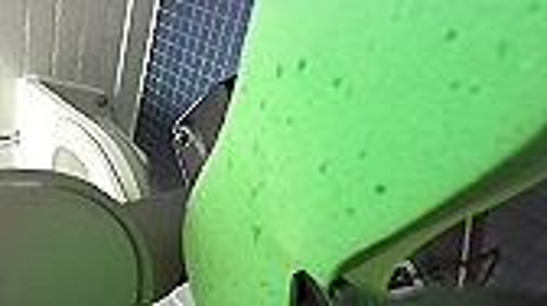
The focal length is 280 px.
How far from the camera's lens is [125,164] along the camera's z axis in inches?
28.38

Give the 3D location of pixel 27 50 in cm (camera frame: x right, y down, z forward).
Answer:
(-75.9, -33.5, 89.9)

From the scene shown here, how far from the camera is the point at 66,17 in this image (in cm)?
94.2

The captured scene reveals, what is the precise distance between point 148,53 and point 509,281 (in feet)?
4.553

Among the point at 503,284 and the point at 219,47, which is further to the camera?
the point at 219,47

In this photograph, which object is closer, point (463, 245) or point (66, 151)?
point (463, 245)

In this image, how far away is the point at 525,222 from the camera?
0.549 m

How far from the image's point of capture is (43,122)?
803mm

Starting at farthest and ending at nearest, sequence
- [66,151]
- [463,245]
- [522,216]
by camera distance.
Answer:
[66,151] > [522,216] > [463,245]

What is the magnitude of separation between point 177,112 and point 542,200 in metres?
1.109

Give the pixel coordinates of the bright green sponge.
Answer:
[366,141]

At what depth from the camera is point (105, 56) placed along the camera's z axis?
109.6 cm

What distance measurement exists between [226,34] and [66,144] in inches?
23.36

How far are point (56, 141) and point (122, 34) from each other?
0.525 meters

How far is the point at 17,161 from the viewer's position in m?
0.944

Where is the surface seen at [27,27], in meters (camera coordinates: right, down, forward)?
(-0.737, -0.396, 0.873)

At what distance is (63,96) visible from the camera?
3.329 feet

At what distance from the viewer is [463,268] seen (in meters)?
0.400
